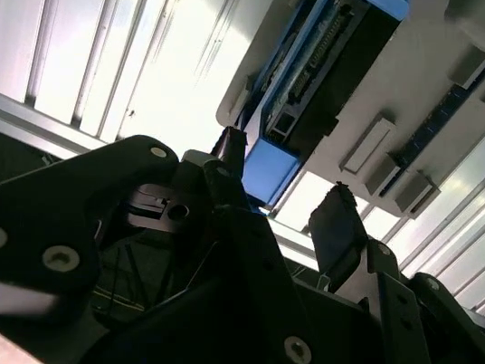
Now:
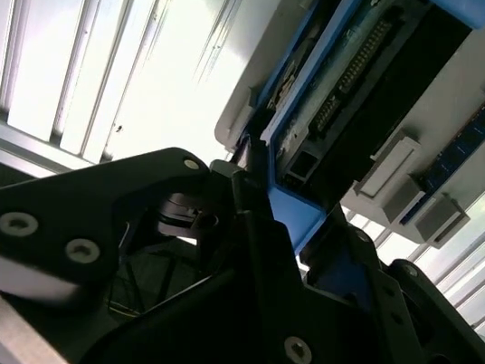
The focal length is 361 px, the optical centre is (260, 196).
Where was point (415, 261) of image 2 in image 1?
[396, 235]
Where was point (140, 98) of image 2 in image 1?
[151, 85]
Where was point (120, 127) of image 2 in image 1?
[133, 111]
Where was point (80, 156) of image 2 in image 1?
[97, 137]
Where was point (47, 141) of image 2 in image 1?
[68, 124]
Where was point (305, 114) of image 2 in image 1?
[287, 87]
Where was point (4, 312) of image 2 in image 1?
moved
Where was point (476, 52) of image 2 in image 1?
[441, 44]
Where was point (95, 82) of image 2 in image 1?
[112, 72]
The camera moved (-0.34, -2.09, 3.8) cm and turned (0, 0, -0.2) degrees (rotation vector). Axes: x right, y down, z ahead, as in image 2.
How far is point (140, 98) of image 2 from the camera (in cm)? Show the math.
Match in image 1: (151, 85)
Lens distortion: small
Corrected for the turn = (151, 85) rotated by (0, 0, 0.2) degrees = (151, 85)
Shift in y = 85 − 98 = -13 px
Pixels from centre = 85 − 196 = -111 px
Depth = (focal length × move down − pixels from centre × move ahead) ÷ shift = (361 × (-2.09) − (-111) × 3.8) ÷ (-13) = (-754.49 − (-421.8)) ÷ (-13) = -332.69 ÷ (-13) = 25.6 cm
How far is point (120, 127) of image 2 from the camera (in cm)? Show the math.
Match in image 1: (133, 111)
Lens distortion: small
Corrected for the turn = (133, 111) rotated by (0, 0, 0.2) degrees = (133, 111)
Shift in y = 111 − 127 = -16 px
Pixels from centre = 111 − 196 = -85 px
Depth = (focal length × move down − pixels from centre × move ahead) ÷ shift = (361 × (-2.09) − (-85) × 3.8) ÷ (-16) = (-754.49 − (-323)) ÷ (-16) = -431.49 ÷ (-16) = 27.0 cm
